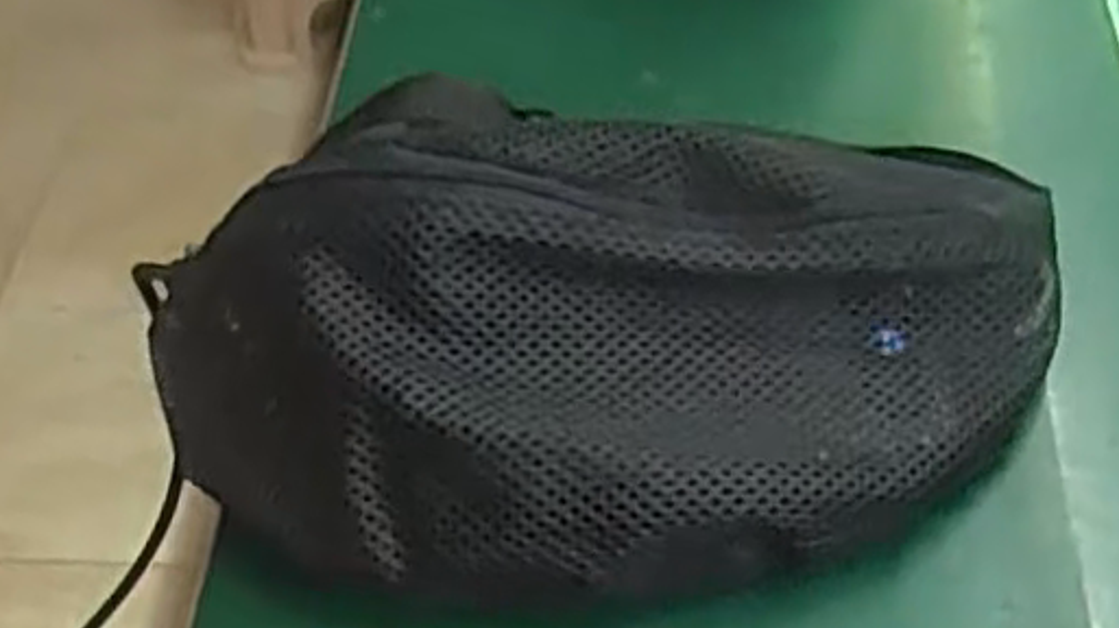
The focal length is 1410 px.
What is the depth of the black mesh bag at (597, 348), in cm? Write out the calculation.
Edges: (137, 273), (1039, 401)
Physical size ≈ 25.9 cm
Size in pixels = √((1039 - 137)² + (401 - 273)²) = 911 px
Depth = focal length × physical size / size in pixels = 1410 × 25.9 / 911 = 40.1 cm
